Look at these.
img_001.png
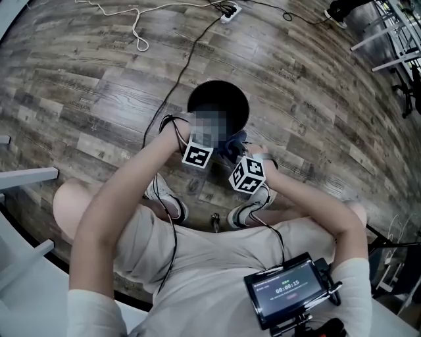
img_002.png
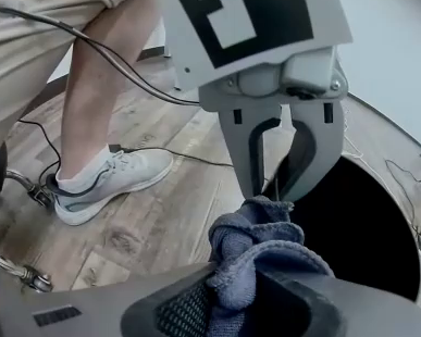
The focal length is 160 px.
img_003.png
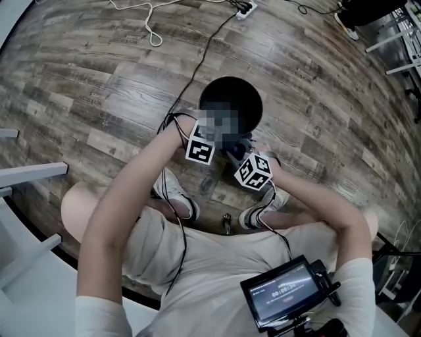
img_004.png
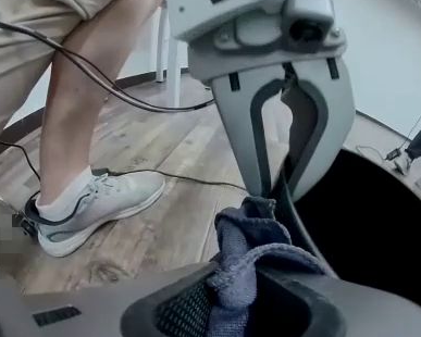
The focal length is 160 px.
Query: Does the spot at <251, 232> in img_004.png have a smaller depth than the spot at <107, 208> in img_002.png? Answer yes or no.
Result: yes
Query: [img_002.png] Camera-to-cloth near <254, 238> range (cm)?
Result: 10.0
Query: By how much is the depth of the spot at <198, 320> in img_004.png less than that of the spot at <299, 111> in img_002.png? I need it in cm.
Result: 3.8
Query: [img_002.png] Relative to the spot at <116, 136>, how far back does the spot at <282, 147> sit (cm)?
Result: 10.2
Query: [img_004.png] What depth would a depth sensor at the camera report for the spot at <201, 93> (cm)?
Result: 128.3
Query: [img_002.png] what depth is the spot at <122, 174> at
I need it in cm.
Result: 34.2
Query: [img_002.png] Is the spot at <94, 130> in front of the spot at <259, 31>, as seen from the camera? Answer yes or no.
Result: no
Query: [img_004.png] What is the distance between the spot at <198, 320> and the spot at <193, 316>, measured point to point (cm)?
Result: 0.5
